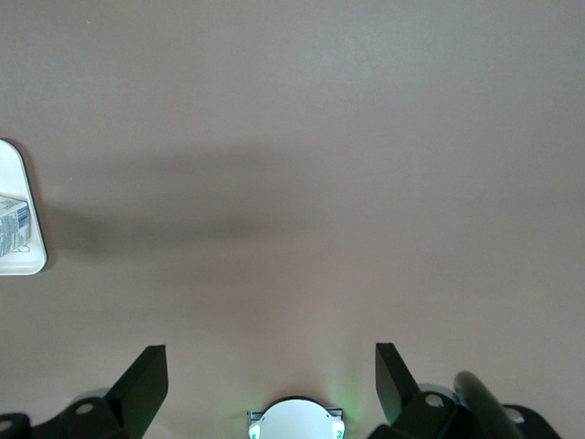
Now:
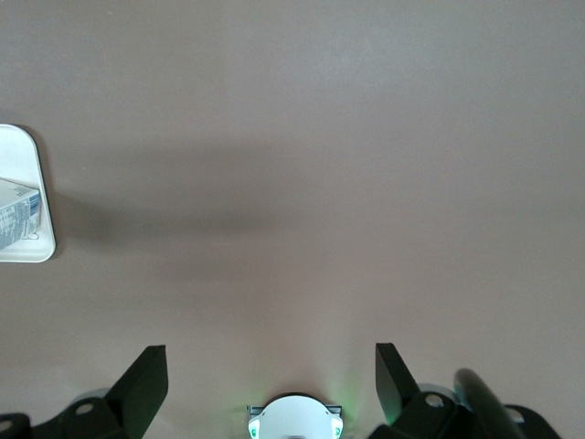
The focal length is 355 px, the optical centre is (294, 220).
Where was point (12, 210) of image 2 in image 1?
[0, 223]
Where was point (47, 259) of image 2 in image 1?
[38, 271]
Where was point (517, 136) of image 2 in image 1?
[507, 128]
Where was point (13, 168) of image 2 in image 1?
[0, 182]
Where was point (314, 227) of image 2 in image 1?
[305, 228]
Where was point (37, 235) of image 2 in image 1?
[27, 247]
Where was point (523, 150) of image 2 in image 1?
[513, 141]
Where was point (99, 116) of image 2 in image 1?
[83, 126]
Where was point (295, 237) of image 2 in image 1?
[286, 239]
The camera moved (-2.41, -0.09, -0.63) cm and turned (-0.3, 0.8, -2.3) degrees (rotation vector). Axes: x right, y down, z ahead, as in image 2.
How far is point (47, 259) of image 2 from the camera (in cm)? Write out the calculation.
In image 1: (38, 271)
Lens distortion: small
Without the rotation = (38, 271) rotated by (0.3, -0.8, 2.3) degrees = (29, 259)
Shift in x = 29 - 47 = -18 px
Pixels from centre = 29 - 294 = -265 px
Depth = (focal length × move right - pixels from centre × move ahead) / shift = (355 × (-2.41) - (-265) × (-0.63)) / (-18) = (-855.55 - 166.95) / (-18) = -1022.5 / (-18) = 56.8 cm
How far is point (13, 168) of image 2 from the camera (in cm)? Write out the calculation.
In image 1: (0, 182)
Lens distortion: small
Without the rotation = (0, 182) rotated by (0.3, -0.8, 2.3) degrees = (-7, 168)
Shift in x = -7 - 13 = -20 px
Pixels from centre = -7 - 294 = -301 px
Depth = (focal length × move right - pixels from centre × move ahead) / shift = (355 × (-2.41) - (-301) × (-0.63)) / (-20) = (-855.55 - 189.63) / (-20) = -1045.18 / (-20) = 52.3 cm
